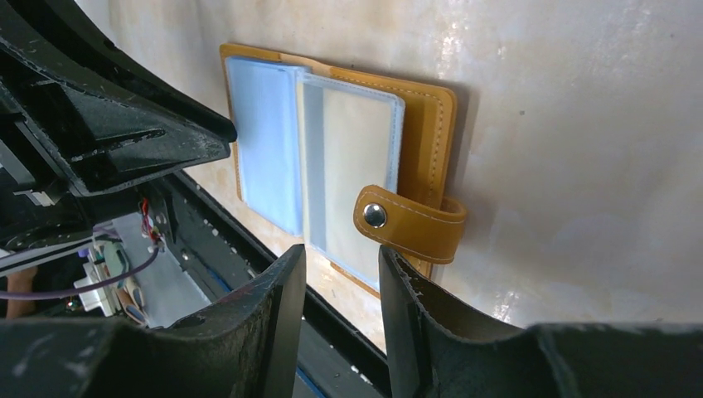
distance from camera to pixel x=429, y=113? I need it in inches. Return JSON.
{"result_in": 4.8}

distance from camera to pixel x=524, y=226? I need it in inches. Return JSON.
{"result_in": 4.7}

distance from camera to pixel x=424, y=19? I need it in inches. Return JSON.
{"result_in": 4.8}

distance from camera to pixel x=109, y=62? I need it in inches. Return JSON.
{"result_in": 7.5}

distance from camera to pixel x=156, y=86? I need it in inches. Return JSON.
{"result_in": 7.9}

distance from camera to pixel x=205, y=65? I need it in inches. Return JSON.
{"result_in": 9.6}

